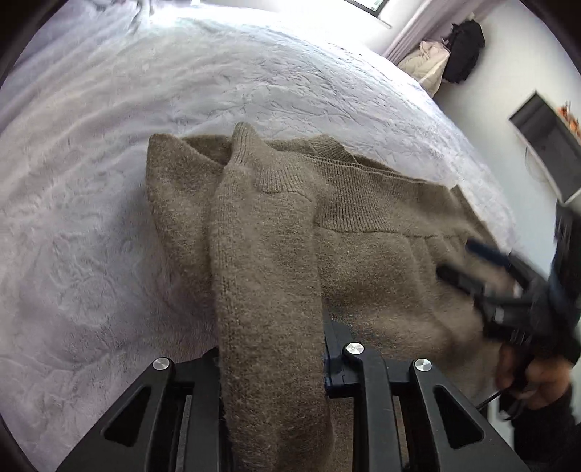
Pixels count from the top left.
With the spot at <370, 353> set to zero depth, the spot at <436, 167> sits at 24.5 cm.
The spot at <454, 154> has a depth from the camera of 41.7 cm.
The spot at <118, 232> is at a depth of 10.5 cm.
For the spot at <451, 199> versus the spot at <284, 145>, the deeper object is the spot at <451, 199>.
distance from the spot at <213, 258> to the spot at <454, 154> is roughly 59.5 cm
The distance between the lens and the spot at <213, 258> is 8.7 cm.
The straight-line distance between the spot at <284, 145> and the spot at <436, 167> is 30.2 cm.
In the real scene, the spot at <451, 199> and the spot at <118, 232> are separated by 33.0 cm, point to point.
